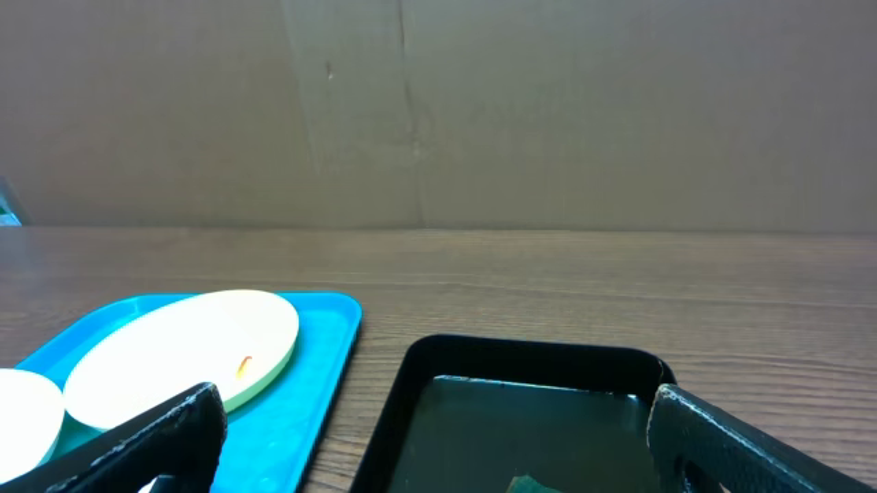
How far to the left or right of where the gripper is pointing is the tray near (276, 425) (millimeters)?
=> It comes to 120 millimeters left.
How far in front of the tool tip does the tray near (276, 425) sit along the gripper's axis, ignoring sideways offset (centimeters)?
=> About 17.2 centimeters.
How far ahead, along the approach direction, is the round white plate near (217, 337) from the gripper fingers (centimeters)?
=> Around 28.0 centimeters to go.
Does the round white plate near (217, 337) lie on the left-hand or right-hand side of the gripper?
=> left
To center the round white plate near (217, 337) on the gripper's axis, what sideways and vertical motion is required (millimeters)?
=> You'd move 213 millimeters left and 189 millimeters down.
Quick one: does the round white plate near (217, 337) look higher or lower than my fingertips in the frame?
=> The round white plate near (217, 337) is higher in the frame.
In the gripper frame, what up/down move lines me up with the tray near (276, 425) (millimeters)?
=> Shift 189 millimeters down.
